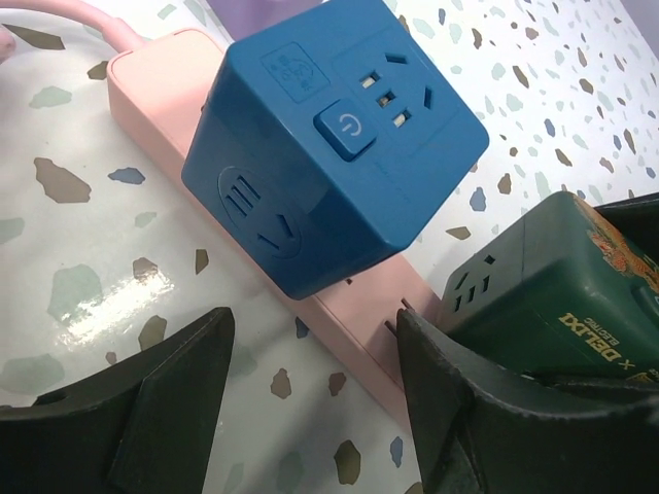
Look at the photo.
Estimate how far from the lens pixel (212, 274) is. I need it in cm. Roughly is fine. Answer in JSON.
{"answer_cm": 16}
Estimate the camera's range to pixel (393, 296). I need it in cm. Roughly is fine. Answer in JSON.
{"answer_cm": 16}
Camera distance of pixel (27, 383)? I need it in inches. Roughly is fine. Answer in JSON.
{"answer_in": 5}
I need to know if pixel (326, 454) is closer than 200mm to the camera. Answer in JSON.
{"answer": true}
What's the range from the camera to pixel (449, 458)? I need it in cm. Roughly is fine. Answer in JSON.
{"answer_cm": 9}
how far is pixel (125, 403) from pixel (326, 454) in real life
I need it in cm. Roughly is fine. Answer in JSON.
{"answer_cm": 11}
